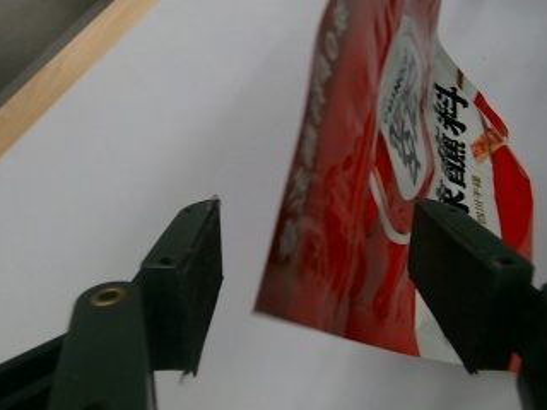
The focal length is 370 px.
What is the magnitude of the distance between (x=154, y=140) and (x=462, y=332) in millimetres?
290

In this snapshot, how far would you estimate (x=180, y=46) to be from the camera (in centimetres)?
36.6

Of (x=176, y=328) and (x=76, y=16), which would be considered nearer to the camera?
(x=176, y=328)

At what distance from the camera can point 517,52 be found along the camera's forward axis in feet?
0.957

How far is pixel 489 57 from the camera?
0.293 meters

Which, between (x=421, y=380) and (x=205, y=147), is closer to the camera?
(x=421, y=380)

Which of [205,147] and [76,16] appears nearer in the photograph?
[205,147]

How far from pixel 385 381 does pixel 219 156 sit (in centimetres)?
19.7

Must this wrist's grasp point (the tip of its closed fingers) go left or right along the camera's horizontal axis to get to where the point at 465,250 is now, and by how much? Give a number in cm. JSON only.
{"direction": "right", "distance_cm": 2.9}

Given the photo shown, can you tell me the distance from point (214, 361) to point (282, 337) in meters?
0.045

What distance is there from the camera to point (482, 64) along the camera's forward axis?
0.956 ft

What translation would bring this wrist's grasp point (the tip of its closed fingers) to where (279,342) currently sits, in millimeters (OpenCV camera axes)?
(-7, 77, 115)

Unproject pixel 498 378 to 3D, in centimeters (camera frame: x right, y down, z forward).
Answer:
(12.2, 9.5, 19.9)

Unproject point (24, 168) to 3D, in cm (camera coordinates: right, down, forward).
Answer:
(-22.0, -3.3, 32.9)

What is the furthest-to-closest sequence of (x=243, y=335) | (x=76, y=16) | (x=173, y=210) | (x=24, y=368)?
(x=76, y=16)
(x=173, y=210)
(x=243, y=335)
(x=24, y=368)

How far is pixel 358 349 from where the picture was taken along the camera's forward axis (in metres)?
0.218

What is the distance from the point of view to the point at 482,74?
0.941ft

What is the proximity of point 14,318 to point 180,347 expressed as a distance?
26.0 centimetres

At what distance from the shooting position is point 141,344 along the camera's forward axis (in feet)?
0.180

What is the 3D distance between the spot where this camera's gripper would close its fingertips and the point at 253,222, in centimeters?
15.6

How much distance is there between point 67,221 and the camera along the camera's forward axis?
11.64 inches

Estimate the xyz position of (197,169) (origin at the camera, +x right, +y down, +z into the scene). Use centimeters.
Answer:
(-6.0, -2.8, 29.6)

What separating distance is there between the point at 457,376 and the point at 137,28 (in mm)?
419

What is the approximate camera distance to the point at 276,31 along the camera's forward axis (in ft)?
1.160

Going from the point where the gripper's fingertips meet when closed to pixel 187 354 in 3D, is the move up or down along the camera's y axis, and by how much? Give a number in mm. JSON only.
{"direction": "down", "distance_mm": 22}

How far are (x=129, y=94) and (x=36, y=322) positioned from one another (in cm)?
20.8

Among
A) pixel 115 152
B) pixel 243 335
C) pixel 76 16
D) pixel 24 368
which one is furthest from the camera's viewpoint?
pixel 76 16
